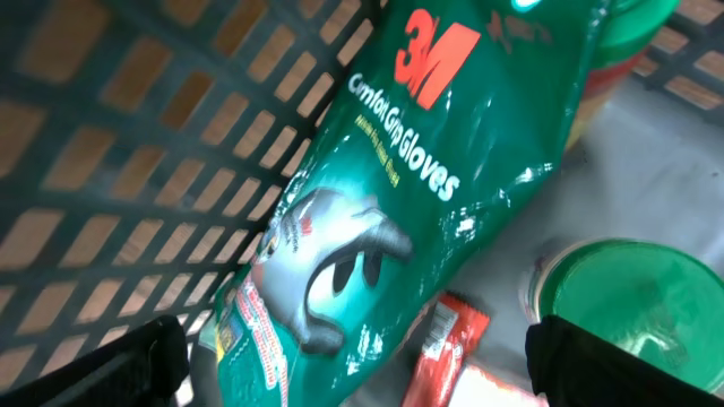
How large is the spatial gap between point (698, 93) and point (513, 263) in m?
0.134

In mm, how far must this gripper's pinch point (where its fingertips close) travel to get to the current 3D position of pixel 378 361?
52

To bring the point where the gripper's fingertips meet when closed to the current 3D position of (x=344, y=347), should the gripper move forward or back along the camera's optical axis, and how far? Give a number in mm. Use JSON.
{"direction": "forward", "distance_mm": 58}

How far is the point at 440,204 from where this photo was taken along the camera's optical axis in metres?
0.129

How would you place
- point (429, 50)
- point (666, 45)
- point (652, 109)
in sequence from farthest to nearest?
1. point (652, 109)
2. point (666, 45)
3. point (429, 50)

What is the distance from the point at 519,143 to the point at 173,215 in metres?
0.158

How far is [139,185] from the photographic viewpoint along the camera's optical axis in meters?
0.153

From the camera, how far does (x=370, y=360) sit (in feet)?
0.464

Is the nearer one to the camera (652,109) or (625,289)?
(625,289)

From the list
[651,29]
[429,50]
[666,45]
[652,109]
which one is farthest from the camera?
[652,109]

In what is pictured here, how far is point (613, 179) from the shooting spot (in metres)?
0.223

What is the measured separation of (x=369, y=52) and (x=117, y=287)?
0.174 m

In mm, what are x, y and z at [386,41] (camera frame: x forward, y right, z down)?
(177, 11, -79)

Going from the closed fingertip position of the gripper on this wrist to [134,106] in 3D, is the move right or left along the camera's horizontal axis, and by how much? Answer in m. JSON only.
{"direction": "left", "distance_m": 0.080}

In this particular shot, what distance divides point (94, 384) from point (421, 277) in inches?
3.73

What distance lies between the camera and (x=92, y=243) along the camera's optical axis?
0.153 meters

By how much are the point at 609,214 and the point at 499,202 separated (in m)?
0.155

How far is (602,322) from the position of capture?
149 mm

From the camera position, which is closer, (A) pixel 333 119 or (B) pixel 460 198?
(B) pixel 460 198

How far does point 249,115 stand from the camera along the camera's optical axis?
0.578ft

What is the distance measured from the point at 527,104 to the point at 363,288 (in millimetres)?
91

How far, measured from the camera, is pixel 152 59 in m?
0.124

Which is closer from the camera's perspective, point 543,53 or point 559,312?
point 543,53

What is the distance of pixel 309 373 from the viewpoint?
0.165 metres

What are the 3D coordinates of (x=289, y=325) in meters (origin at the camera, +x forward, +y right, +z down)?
(0.182, -0.037, 0.060)

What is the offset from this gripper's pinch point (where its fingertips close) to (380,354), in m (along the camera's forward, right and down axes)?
(0.044, 0.008, 0.023)

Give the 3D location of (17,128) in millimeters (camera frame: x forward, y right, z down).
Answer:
(107, -101, -22)
